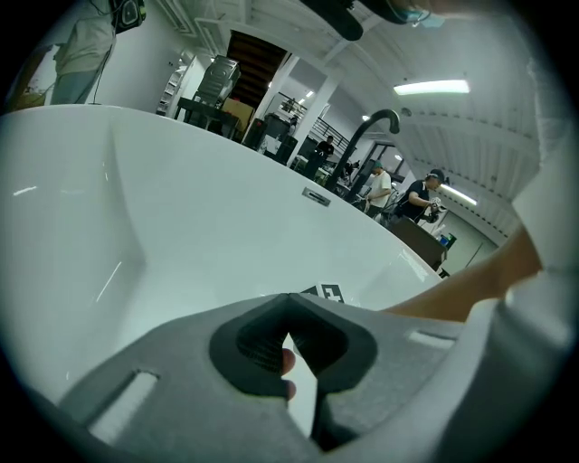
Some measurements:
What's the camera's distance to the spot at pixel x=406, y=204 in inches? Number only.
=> 47.9
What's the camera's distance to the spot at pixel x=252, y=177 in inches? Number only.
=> 14.5
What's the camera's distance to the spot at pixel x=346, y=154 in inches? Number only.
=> 16.0
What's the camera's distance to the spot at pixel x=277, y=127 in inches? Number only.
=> 94.4
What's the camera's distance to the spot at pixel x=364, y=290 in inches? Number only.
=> 29.5
